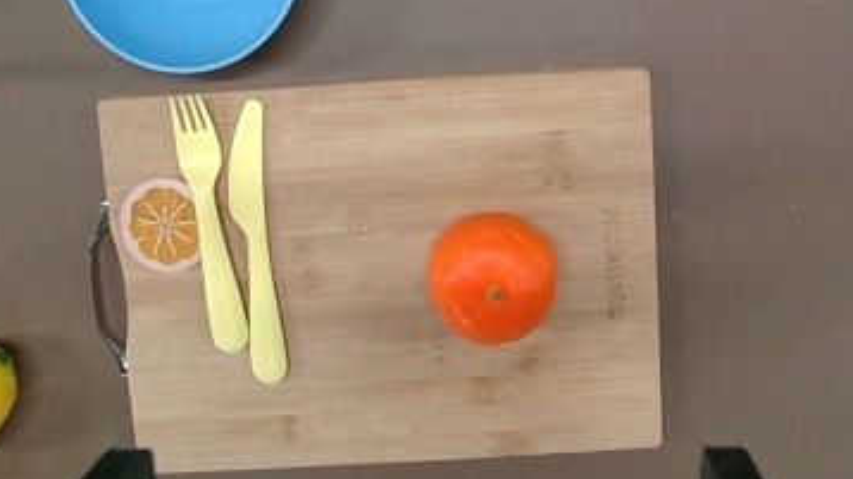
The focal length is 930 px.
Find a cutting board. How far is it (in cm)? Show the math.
Location: (377, 163)
Opposite edges: (124, 284), (654, 259)
Span in pixels = sqrt((654 - 124)^2 + (284 - 259)^2) = 531 px
Real span ≈ 32.3 cm
Depth = focal length * real span / span in pixels = 930 * 32.3 / 531 = 56.6 cm
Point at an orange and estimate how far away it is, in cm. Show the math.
Location: (494, 263)
Opposite edges: (493, 213), (493, 344)
Span in pixels = 344 - 213 = 131 px
Real span ≈ 7.2 cm
Depth = focal length * real span / span in pixels = 930 * 7.2 / 131 = 51.1 cm
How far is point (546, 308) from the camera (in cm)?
51.5
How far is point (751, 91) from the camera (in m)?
0.56
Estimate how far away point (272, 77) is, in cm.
55.9
